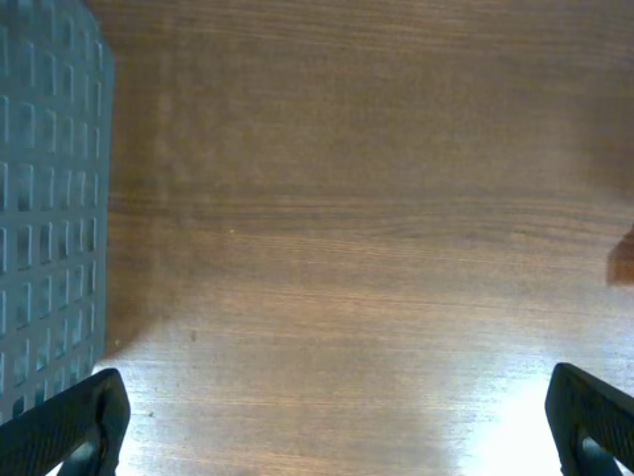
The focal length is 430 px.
Question: From where this photo was taken, how far away is pixel <353, 151>, in centimeters?
Answer: 39.9 cm

Question: quick q: pixel <595, 27> under 20 cm from the cam?
Answer: no

Question: Which is farther away in this picture, pixel <56, 102> or pixel <610, 246>?
Answer: pixel <610, 246>

